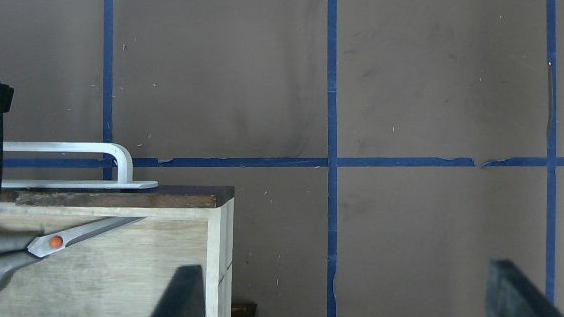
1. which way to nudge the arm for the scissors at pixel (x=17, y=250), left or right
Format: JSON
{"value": "left"}
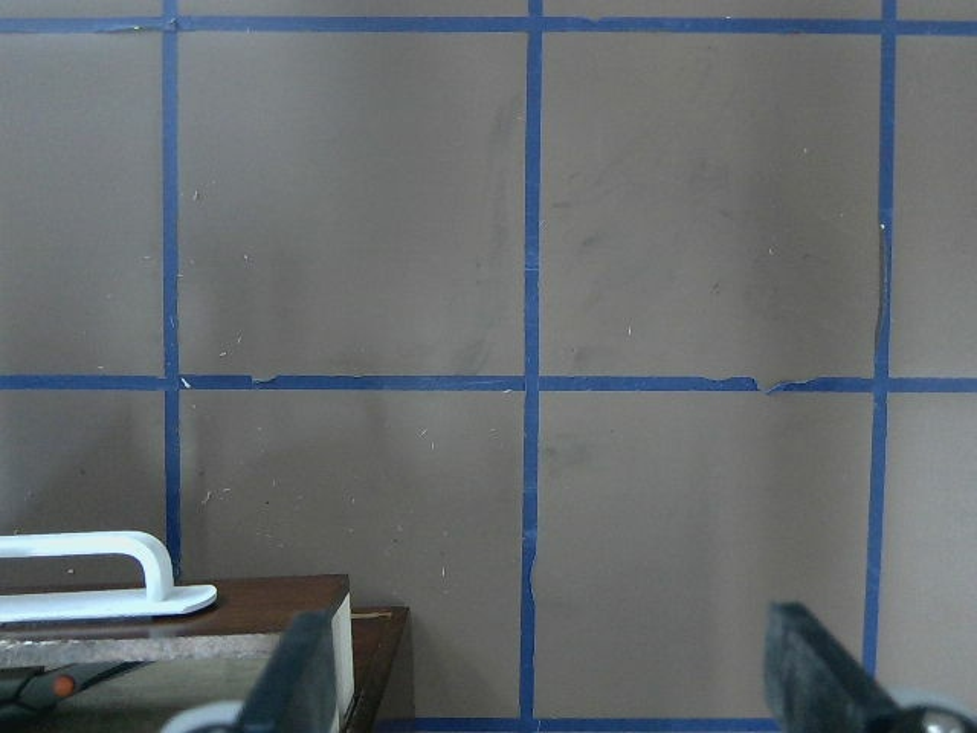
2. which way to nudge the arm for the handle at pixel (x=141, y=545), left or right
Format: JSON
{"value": "left"}
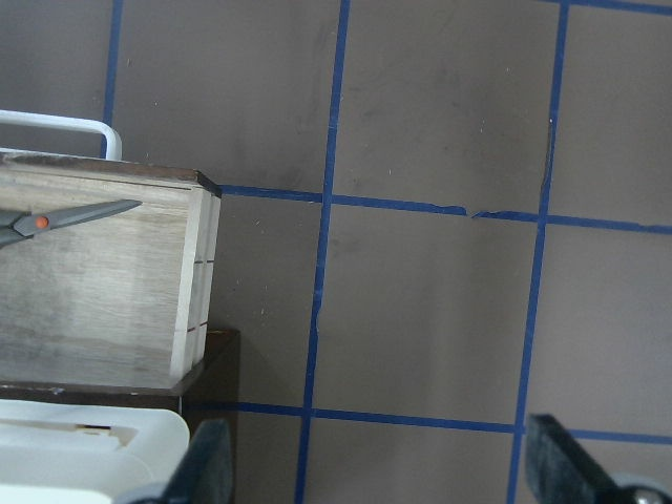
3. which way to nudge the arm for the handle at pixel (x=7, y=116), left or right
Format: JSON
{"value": "left"}
